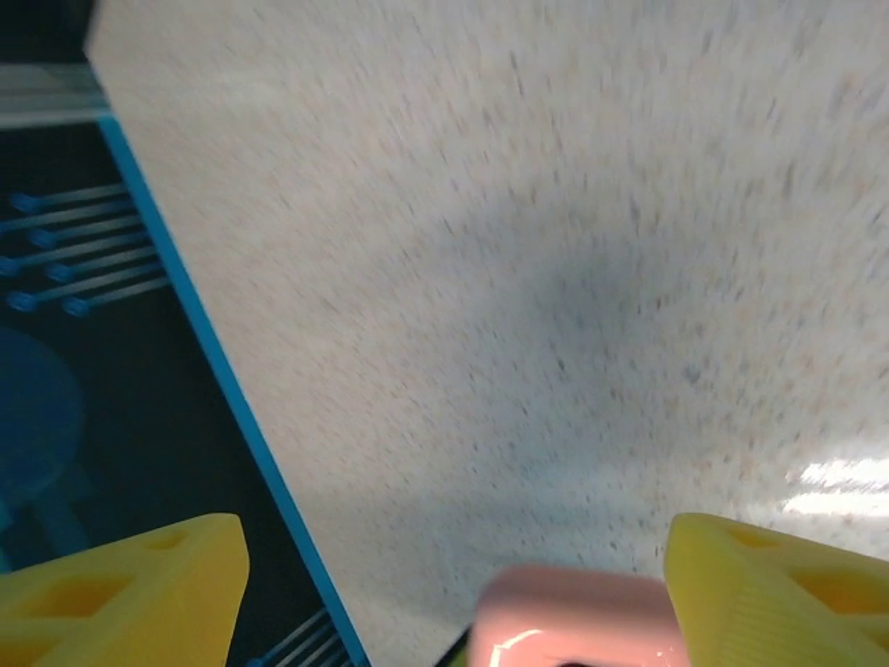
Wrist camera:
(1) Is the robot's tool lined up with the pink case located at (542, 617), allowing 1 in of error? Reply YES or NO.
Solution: NO.
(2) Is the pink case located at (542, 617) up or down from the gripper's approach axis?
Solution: down
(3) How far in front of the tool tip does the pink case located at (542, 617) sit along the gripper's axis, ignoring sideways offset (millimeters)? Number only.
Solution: 22
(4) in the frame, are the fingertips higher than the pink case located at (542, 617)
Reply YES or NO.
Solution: YES.
